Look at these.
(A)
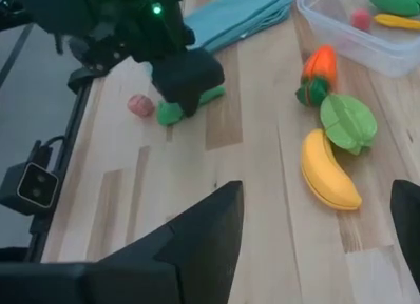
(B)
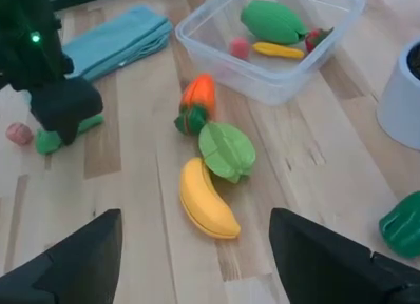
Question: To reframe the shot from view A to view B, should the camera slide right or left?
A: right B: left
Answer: A

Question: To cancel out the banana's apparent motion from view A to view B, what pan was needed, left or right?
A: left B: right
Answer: A

